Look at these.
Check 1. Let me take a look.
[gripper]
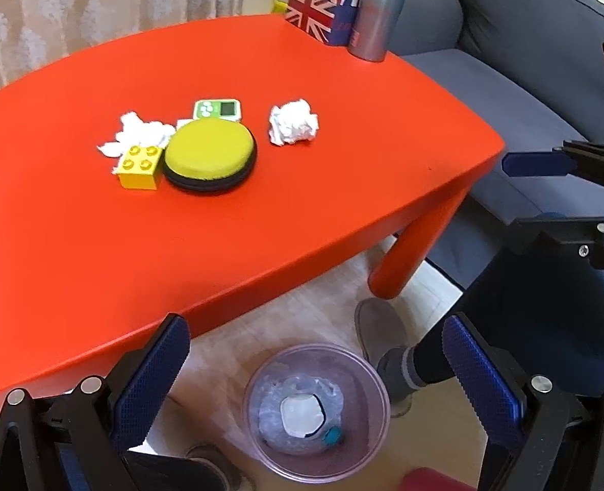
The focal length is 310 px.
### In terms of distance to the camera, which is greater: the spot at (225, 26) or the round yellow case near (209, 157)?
the spot at (225, 26)

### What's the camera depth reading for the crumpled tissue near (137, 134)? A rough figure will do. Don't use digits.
two hundred forty millimetres

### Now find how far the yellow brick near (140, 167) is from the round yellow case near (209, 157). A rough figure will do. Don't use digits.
fifty-six millimetres

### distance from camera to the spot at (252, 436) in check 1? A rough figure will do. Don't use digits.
three hundred fifty-nine millimetres

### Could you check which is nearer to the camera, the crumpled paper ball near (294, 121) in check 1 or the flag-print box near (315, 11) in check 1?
the crumpled paper ball

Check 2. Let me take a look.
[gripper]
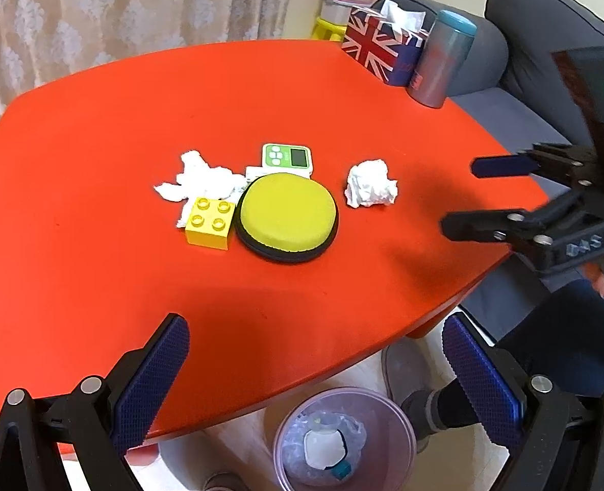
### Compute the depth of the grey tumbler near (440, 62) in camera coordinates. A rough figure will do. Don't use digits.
three hundred seventy-eight millimetres

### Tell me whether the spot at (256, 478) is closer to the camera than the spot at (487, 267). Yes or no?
no

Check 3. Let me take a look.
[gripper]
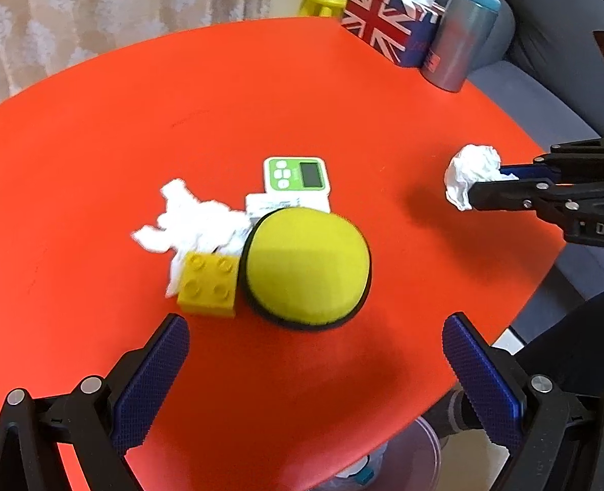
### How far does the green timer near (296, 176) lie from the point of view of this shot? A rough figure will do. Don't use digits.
two hundred thirty-two millimetres

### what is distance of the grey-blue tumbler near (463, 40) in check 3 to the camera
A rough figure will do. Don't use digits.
two hundred ninety-nine millimetres

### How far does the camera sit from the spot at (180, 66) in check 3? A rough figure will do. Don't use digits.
three hundred twelve millimetres

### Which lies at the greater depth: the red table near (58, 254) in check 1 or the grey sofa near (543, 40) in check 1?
the grey sofa

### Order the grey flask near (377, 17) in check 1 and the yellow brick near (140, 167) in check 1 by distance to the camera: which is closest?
the yellow brick

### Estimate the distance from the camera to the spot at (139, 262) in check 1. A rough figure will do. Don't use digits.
one hundred ninety-four millimetres

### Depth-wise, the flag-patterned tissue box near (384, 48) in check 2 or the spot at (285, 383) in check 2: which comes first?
the spot at (285, 383) in check 2

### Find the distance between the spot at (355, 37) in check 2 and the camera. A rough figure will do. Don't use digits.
four hundred seventy-nine millimetres

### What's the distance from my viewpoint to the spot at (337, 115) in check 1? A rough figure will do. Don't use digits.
three hundred twenty-six millimetres

